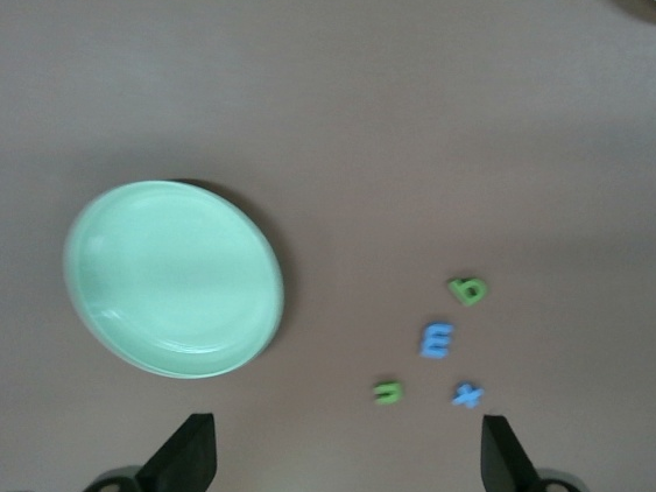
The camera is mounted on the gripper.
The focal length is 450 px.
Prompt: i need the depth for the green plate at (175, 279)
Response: 0.442 m

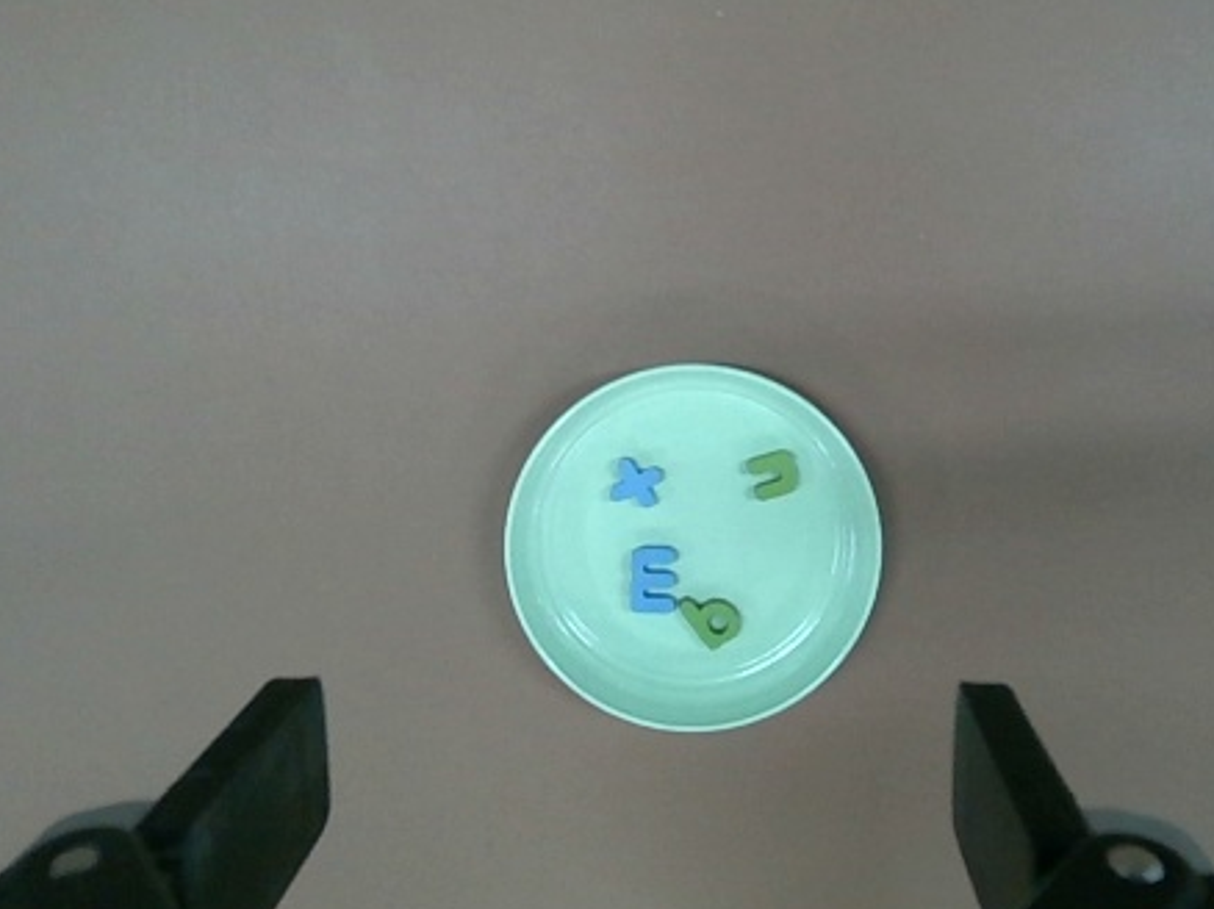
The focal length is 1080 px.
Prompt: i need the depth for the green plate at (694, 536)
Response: 0.592 m

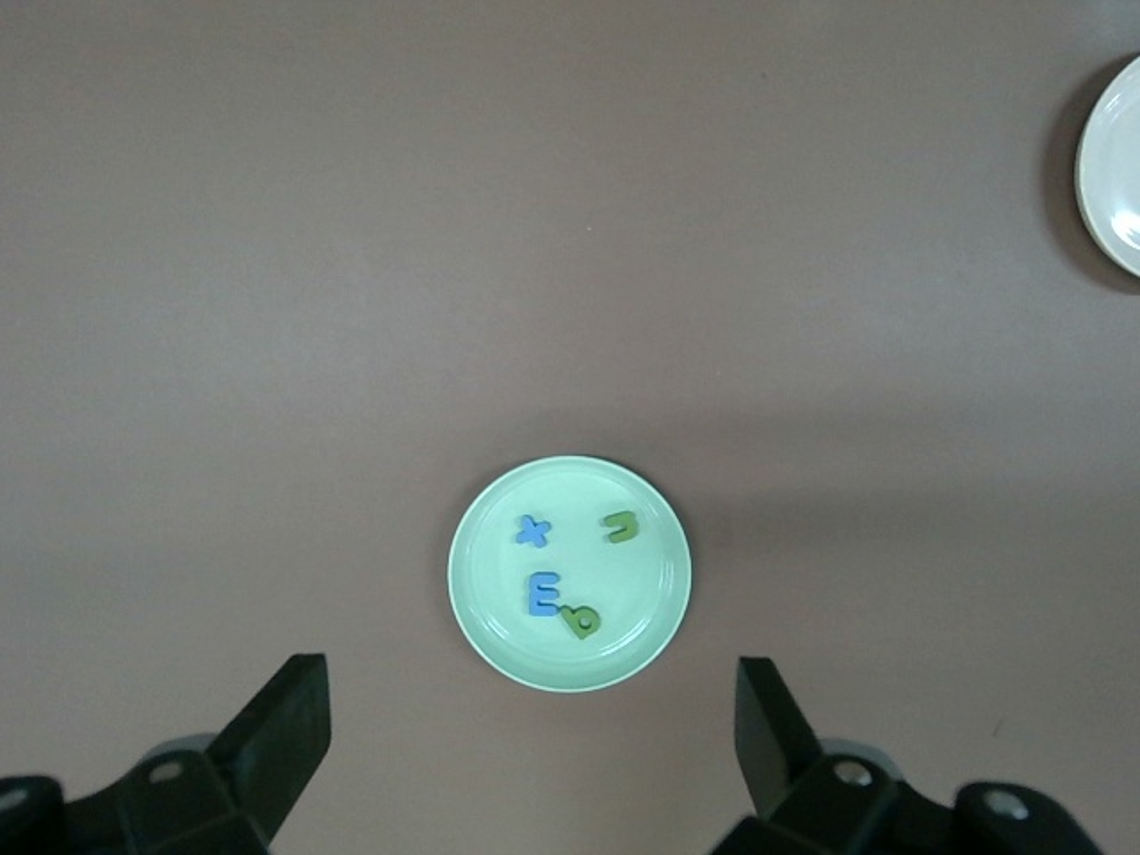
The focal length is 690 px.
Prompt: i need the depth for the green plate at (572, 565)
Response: 0.589 m

